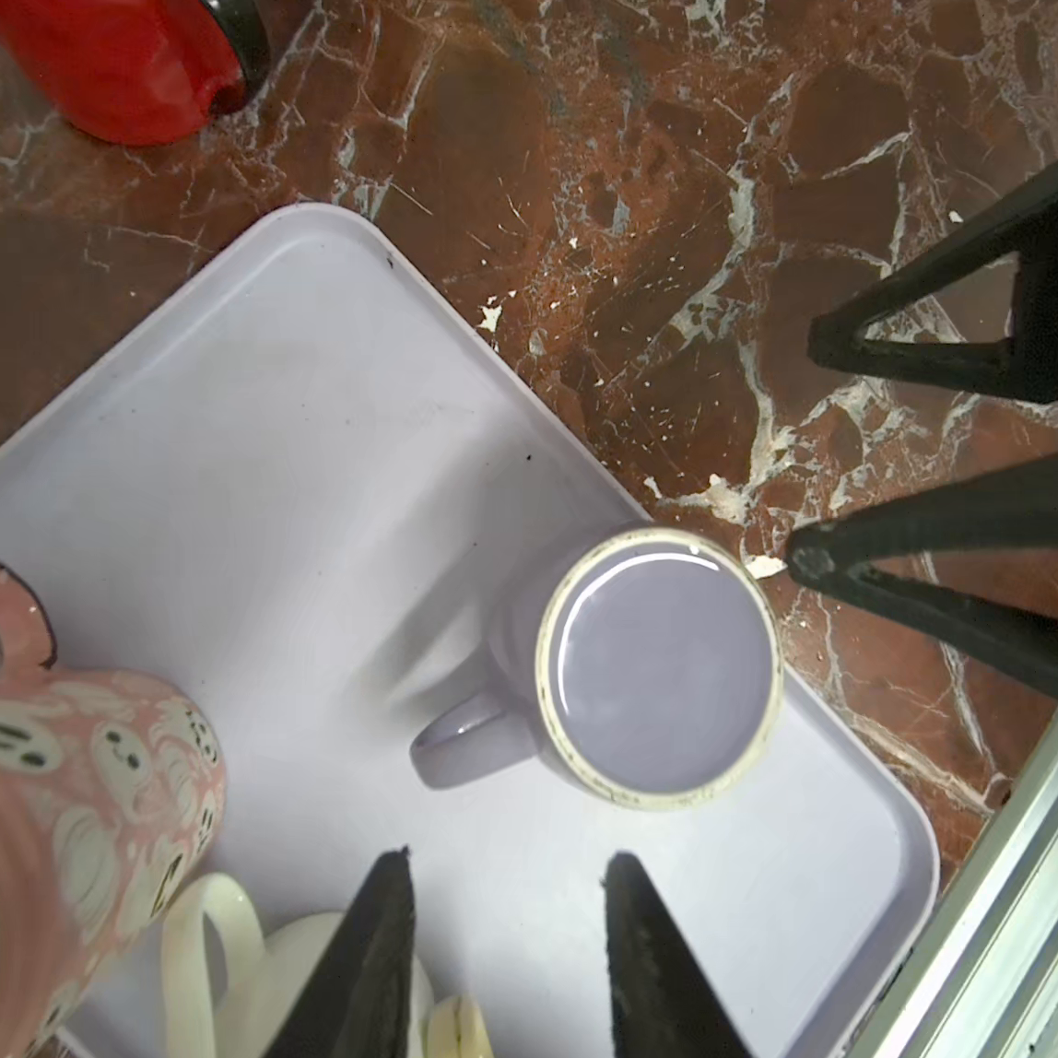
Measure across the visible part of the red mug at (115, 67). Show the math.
Actual size ≈ 9.0 cm
Opposite edges: (19, 67), (270, 67)
Apparent size = 270 - 19 = 251 px
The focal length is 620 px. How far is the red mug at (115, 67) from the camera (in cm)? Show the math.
Depth = focal length * actual size / apparent size = 620 * 9.0 / 251 = 22.2 cm
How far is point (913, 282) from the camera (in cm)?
19.4
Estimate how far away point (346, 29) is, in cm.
27.6
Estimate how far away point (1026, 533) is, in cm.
11.9
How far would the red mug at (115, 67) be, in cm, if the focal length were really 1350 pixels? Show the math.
Depth = focal length * actual size / apparent size = 1350 * 9.0 / 251 = 48.4 cm
